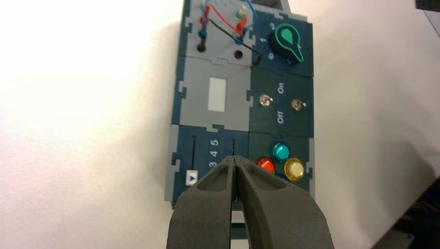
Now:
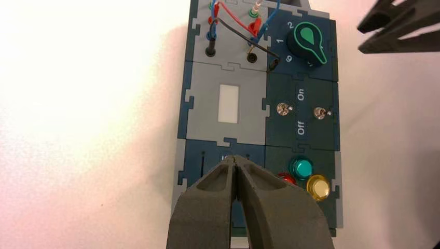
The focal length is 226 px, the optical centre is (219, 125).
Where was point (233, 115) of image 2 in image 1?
[221, 105]
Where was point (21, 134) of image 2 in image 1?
[22, 120]
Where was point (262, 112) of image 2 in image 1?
[246, 102]
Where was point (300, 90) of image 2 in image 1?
[280, 84]
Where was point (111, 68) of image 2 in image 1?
[108, 60]
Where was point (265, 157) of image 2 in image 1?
[248, 142]
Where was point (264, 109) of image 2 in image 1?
[248, 100]
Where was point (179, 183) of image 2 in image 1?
[173, 164]
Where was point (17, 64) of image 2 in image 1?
[18, 54]
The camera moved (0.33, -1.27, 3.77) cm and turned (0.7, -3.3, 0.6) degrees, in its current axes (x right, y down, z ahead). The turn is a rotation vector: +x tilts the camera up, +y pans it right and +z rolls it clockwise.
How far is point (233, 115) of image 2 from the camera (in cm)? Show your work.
In image 1: (221, 105)
Lens distortion: small
Without the rotation = (221, 105) rotated by (-0.7, 3.3, -0.6) degrees = (234, 108)
Disparity in y = 108 - 115 = -7 px, too small to triangulate
Depth ≈ 28.7 cm
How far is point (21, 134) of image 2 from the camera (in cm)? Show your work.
In image 1: (22, 120)
Lens distortion: small
Without the rotation = (22, 120) rotated by (-0.7, 3.3, -0.6) degrees = (44, 125)
Disparity in x = 44 - 21 = 23 px
Pixels from centre = 44 - 219 = -175 px
Depth = (focal length * move right - pixels from centre * move ahead) / disparity = (226 * 0.33 - (-175) * 3.77) / 23 = (74.58 - (-659.75)) / 23 = 734.33 / 23 = 31.9 cm
